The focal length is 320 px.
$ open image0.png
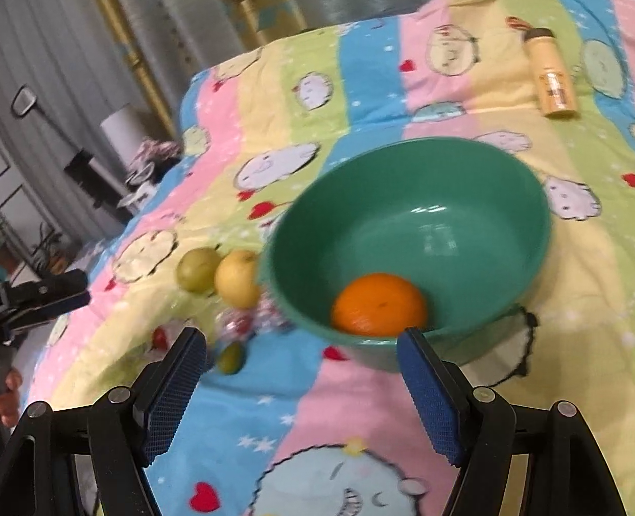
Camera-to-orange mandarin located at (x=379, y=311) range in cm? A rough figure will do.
19 cm

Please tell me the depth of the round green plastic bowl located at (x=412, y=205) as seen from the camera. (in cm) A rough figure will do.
30 cm

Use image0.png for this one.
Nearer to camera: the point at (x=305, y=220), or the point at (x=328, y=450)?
The point at (x=328, y=450)

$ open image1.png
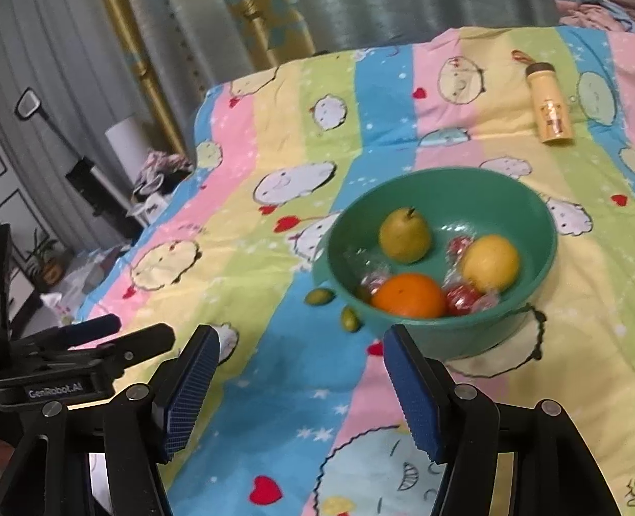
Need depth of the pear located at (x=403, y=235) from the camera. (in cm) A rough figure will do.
30 cm

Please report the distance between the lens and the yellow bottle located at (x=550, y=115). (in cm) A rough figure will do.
37 cm

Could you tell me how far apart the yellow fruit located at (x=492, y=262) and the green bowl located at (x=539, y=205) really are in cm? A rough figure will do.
7 cm

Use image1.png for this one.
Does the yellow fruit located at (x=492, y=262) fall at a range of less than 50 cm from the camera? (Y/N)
Y

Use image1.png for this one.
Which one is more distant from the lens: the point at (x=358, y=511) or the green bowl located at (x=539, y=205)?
The green bowl located at (x=539, y=205)

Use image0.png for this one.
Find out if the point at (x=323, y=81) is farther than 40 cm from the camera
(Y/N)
Y

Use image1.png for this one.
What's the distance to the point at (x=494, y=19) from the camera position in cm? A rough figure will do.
66 cm

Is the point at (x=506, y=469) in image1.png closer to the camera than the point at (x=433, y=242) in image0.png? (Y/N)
Y

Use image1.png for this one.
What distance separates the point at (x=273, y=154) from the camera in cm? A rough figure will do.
69 cm

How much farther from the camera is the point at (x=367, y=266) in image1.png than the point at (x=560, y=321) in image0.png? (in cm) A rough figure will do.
15 cm

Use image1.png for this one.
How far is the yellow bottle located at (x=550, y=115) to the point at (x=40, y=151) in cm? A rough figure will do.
238 cm

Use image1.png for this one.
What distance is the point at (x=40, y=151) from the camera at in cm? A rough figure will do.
133 cm

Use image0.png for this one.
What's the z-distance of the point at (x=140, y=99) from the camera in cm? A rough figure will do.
111 cm

